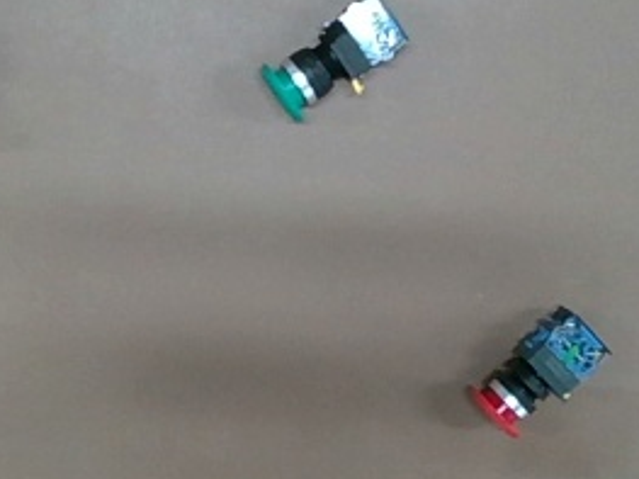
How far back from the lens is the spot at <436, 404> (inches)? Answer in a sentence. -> Measured from the camera, the spot at <436, 404> is 23.1 in away.
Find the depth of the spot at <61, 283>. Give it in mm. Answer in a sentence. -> The camera sees the spot at <61, 283> at a depth of 560 mm.
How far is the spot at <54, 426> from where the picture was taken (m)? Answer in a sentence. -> The distance between the lens and the spot at <54, 426> is 0.577 m.
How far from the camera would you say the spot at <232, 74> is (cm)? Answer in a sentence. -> The spot at <232, 74> has a depth from the camera of 54.2 cm.
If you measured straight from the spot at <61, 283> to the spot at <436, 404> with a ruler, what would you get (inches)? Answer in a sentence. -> The Euclidean distance from the spot at <61, 283> to the spot at <436, 404> measures 9.4 in.
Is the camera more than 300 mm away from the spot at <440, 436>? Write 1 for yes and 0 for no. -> 1
